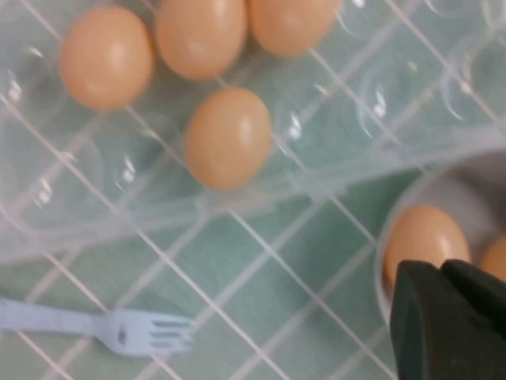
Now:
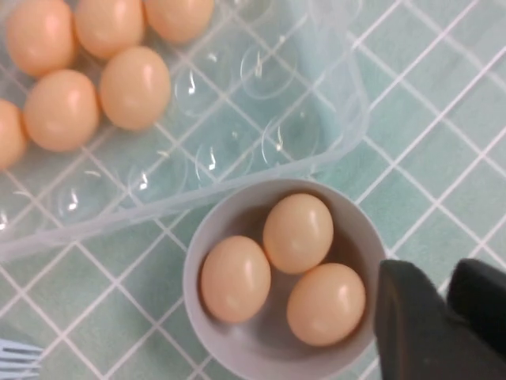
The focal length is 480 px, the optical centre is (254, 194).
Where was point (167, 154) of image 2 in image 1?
[326, 92]
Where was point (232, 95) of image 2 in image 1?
[412, 13]
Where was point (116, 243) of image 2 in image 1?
[267, 205]
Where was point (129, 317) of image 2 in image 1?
[286, 287]
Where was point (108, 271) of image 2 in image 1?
[261, 238]
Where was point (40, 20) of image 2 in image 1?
out of view
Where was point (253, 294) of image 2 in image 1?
hidden
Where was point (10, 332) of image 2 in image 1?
[156, 301]
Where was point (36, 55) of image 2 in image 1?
out of view
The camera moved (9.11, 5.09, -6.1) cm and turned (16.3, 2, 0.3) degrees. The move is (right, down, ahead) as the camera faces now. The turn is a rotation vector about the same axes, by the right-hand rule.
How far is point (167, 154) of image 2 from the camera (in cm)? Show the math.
Match in image 1: (326, 92)
Lens distortion: small
With the camera's turn undone = (326, 92) rotated by (-16.3, -2, -0.3) degrees = (307, 230)
Shift in x = 307 - 167 = 140 px
Pixels from centre = 307 - 254 = 53 px
Depth = (focal length × move right - pixels from centre × move ahead) / shift = (480 × 9.11 - 53 × (-6.1)) / 140 = (4372.8 - (-323.3)) / 140 = 4696.1 / 140 = 33.5 cm
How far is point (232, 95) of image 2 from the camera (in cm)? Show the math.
Match in image 1: (412, 13)
Lens distortion: small
With the camera's turn undone = (412, 13) rotated by (-16.3, -2, -0.3) degrees = (384, 158)
Shift in x = 384 - 232 = 152 px
Pixels from centre = 384 - 254 = 130 px
Depth = (focal length × move right - pixels from centre × move ahead) / shift = (480 × 9.11 - 130 × (-6.1)) / 152 = (4372.8 - (-793)) / 152 = 5165.8 / 152 = 34.0 cm
